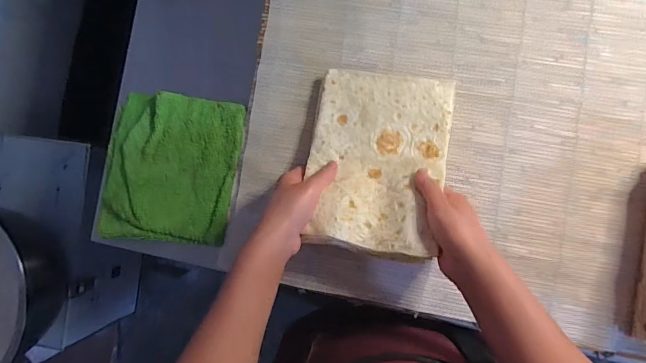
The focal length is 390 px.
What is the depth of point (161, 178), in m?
0.541
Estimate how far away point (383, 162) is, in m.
0.456
